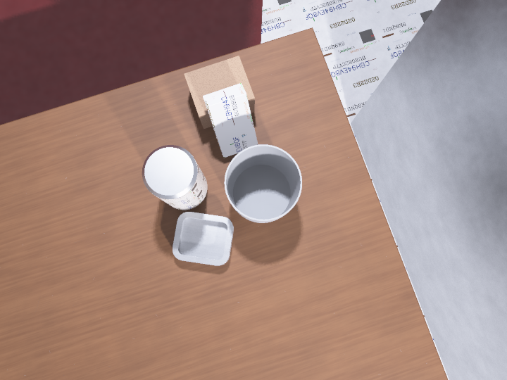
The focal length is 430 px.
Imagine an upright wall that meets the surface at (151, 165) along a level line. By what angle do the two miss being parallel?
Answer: around 90°
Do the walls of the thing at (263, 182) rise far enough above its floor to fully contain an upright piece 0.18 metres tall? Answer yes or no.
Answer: no
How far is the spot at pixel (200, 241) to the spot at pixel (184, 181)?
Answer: around 0.13 metres
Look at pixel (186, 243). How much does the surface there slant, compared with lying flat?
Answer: around 0°
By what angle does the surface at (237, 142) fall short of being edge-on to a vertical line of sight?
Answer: around 31°
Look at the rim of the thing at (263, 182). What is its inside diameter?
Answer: around 0.09 metres
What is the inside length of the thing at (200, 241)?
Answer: around 0.06 metres
